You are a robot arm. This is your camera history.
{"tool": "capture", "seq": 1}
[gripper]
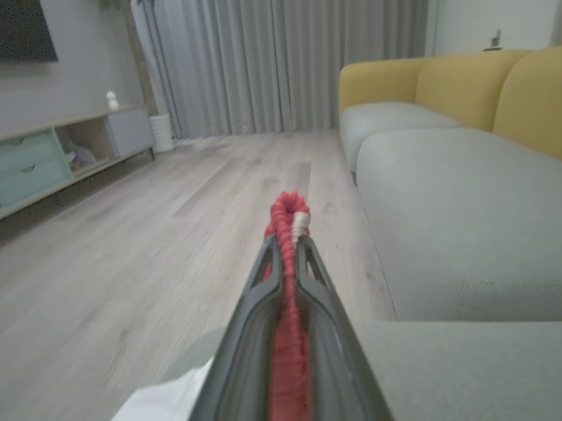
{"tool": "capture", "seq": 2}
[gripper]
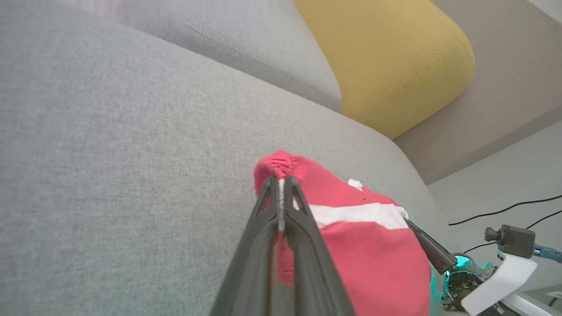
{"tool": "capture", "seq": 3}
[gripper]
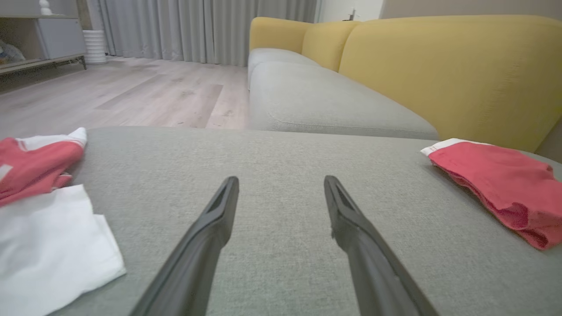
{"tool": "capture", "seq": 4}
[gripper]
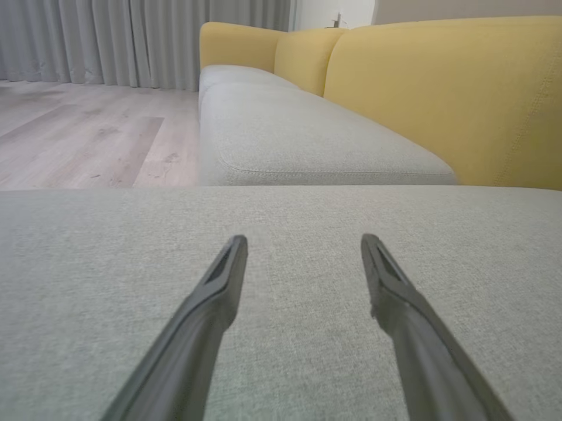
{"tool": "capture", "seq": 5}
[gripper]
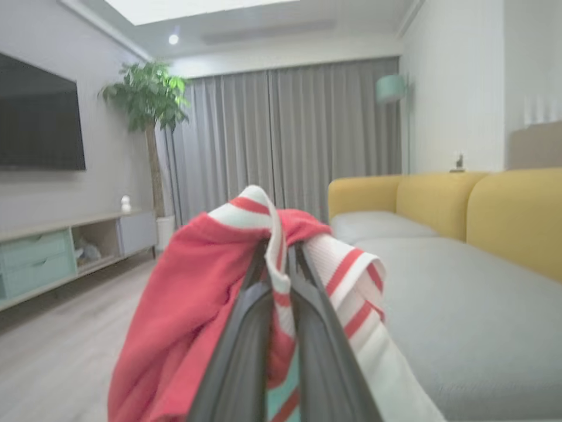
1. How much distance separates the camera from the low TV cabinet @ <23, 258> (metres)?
1.51
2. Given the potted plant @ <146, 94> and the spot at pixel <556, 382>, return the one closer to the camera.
spot at pixel <556, 382>
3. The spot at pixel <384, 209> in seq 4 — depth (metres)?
0.30
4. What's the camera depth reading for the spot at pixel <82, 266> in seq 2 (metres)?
0.10
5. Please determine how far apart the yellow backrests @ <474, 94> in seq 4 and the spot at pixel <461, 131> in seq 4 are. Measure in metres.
0.09
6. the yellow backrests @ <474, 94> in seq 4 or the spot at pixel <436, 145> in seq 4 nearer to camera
yellow backrests @ <474, 94> in seq 4
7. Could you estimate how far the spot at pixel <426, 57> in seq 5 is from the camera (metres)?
2.65
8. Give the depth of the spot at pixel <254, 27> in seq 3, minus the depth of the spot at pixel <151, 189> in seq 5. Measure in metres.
-0.94
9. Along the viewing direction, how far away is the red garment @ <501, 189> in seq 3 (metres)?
0.22
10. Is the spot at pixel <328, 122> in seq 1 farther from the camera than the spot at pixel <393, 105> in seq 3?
Yep
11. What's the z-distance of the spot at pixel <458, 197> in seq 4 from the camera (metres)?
0.36
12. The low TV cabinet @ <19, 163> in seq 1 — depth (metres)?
1.50
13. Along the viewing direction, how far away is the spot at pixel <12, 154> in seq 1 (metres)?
1.46
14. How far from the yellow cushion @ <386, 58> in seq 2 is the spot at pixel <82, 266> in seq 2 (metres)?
0.79
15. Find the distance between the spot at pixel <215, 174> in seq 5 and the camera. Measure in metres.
3.78
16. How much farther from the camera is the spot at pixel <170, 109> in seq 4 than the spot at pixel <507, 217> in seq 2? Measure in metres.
1.63
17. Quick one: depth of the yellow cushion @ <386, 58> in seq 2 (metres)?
0.64
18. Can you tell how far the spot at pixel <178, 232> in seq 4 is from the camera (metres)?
0.23
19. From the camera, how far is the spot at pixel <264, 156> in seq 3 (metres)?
0.29
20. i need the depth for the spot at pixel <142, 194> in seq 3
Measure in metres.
0.21
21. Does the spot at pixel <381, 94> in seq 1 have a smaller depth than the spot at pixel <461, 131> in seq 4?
Nope
